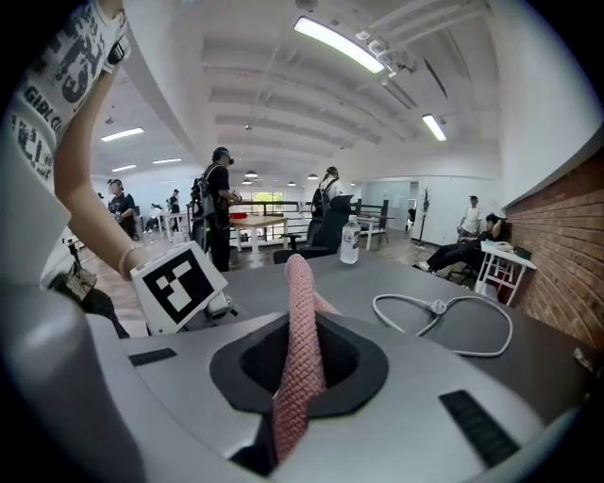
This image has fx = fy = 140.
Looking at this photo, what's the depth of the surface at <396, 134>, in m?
Depth: 3.378 meters.
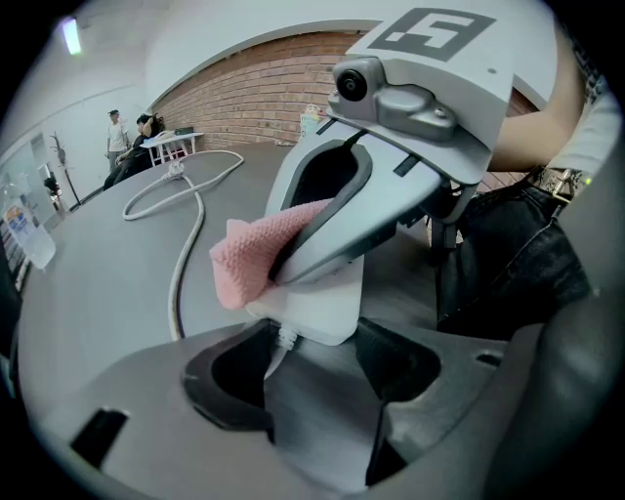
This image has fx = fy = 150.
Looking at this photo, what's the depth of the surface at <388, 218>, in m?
Depth: 0.075 meters.
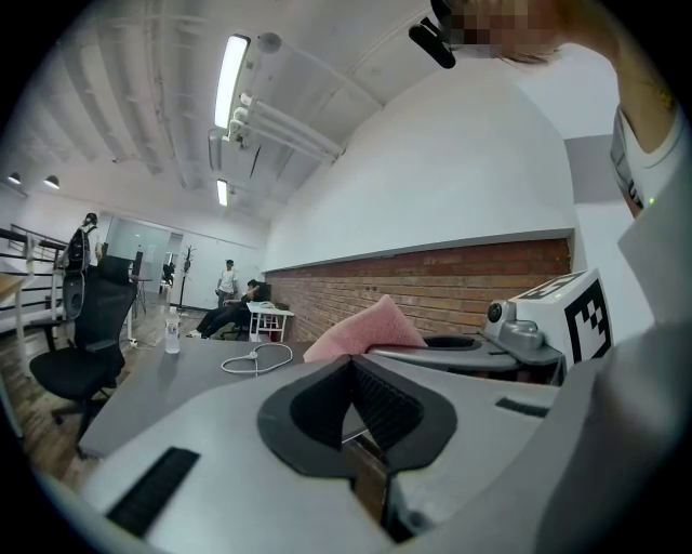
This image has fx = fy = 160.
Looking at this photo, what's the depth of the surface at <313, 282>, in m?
Depth: 2.006 meters.
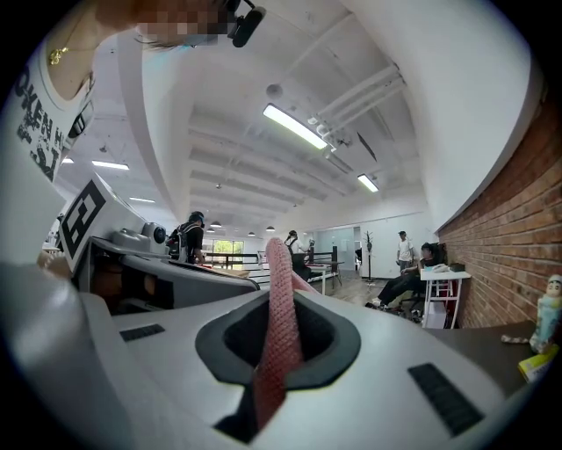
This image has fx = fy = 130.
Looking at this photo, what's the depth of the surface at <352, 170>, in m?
Depth: 2.731 meters.
